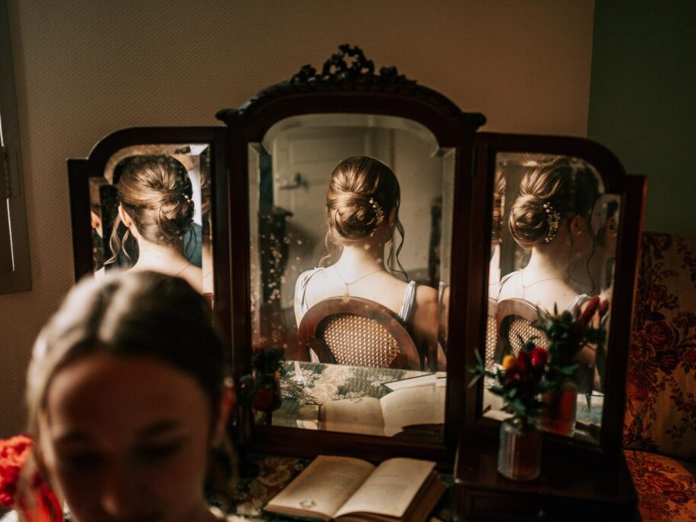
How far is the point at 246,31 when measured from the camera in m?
1.79

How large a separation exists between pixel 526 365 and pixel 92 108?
1.36 m

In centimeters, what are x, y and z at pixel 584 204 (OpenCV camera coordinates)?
(43, -10, 113)

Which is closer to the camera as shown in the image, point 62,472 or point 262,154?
point 62,472

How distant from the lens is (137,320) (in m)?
0.47

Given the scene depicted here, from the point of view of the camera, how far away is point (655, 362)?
1.69 metres

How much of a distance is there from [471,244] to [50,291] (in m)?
1.24

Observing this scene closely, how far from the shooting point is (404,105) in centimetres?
116

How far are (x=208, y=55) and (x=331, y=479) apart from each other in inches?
47.9

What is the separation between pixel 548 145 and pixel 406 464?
661 mm

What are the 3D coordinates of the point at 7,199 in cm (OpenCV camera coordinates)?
(-89, -16, 164)

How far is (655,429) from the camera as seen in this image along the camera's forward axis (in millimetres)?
1701

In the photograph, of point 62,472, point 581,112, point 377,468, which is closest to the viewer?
point 62,472

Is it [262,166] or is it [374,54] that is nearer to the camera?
[262,166]

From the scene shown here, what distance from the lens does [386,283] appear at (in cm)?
128

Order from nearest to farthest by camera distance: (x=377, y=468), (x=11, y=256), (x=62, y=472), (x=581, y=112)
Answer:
(x=62, y=472) → (x=377, y=468) → (x=11, y=256) → (x=581, y=112)

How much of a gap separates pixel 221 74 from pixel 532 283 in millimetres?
1103

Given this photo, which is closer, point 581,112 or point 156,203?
point 156,203

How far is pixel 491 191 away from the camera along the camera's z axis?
1163 mm

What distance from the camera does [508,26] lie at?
1.89m

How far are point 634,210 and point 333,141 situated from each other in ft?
1.87

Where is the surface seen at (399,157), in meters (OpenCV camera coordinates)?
(0.10, -0.20, 1.23)

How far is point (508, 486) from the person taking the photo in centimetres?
111
